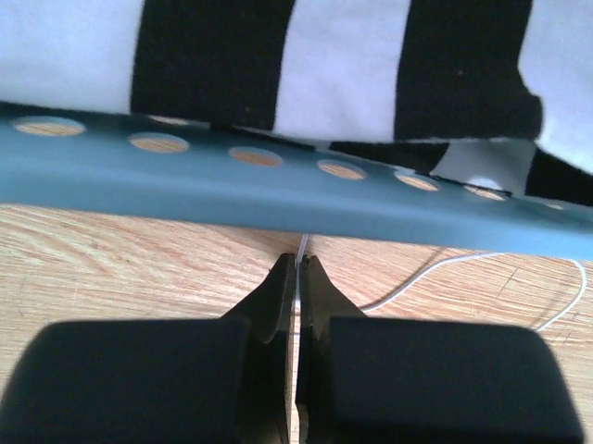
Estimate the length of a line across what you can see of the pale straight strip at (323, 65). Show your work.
True span: about 1.7 cm
Edges: (282, 60), (396, 74)
Span in the image = sqrt((396 - 282)^2 + (74 - 60)^2) = 115 px
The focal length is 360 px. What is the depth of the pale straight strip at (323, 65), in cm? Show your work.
Distance from the camera = focal length * true span / span in the image = 360 * 1.7 / 115 = 5.3 cm
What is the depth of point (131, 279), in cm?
14.5
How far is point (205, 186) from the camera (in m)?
0.047
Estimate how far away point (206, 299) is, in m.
0.155
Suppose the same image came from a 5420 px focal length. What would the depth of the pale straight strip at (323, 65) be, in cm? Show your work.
Distance from the camera = focal length * true span / span in the image = 5420 * 1.7 / 115 = 80.1 cm
